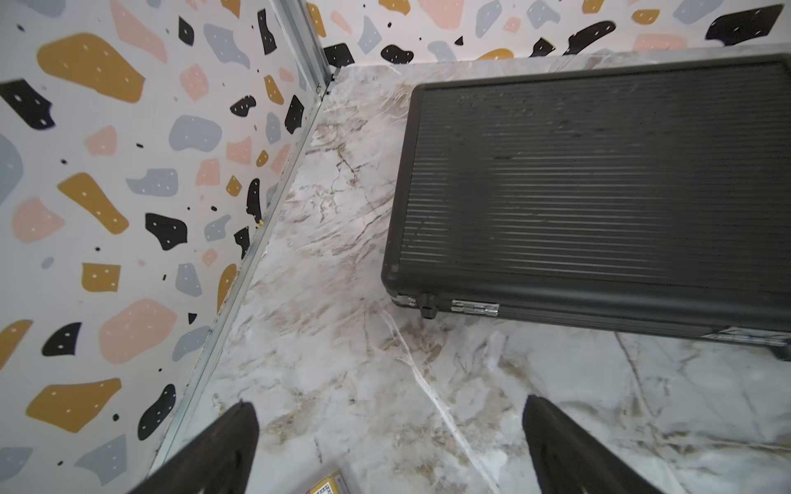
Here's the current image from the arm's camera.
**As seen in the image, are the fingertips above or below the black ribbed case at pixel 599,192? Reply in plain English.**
The fingertips appear below the black ribbed case at pixel 599,192 in the image.

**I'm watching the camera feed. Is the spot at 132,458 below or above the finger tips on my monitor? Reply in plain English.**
In the shot, the spot at 132,458 is below the finger tips.

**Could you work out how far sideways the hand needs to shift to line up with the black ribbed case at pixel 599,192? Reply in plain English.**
145 mm to the right to line up with the black ribbed case at pixel 599,192.

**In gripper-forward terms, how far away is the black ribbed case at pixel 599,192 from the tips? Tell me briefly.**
Close to 129 mm.

